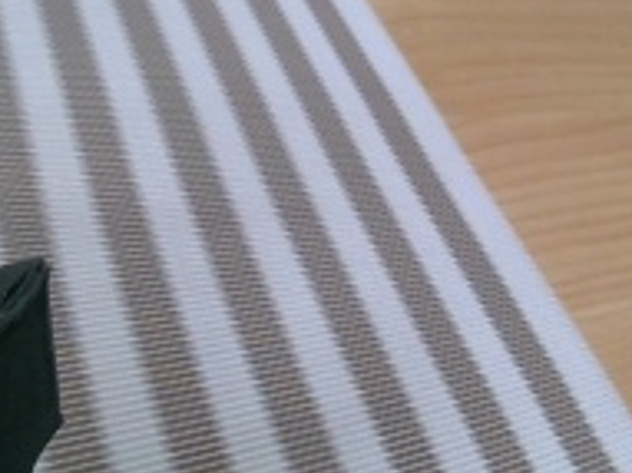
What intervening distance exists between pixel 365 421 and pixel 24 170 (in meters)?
0.097

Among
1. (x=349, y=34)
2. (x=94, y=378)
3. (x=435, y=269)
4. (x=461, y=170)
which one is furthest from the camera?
(x=349, y=34)

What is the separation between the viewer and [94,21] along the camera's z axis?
207 millimetres

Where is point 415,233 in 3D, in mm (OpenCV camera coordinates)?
(27, -1, 198)

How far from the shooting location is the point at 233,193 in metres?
0.184

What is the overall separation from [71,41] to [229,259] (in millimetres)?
81

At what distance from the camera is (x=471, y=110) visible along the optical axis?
0.244 metres

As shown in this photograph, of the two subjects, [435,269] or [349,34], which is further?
[349,34]

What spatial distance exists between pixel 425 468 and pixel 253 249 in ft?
0.211

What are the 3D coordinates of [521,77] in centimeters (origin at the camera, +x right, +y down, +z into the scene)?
(7.5, -5.8, 26.8)

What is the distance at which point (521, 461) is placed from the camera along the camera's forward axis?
164 millimetres

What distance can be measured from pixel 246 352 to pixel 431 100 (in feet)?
0.397

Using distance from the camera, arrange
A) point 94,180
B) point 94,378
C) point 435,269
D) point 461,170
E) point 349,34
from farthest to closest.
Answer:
1. point 349,34
2. point 461,170
3. point 435,269
4. point 94,180
5. point 94,378

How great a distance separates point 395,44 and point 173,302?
138 mm

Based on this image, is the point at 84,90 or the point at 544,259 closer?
the point at 84,90

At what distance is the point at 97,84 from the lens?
19.2cm

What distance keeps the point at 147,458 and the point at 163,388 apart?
15mm

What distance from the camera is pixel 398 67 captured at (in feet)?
0.802

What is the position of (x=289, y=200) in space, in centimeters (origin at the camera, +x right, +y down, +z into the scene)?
(-0.7, -0.9, 18.9)

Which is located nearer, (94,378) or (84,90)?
(94,378)

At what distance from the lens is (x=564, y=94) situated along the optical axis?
272 millimetres

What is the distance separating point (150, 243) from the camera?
0.543 feet

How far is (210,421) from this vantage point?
14.4 cm
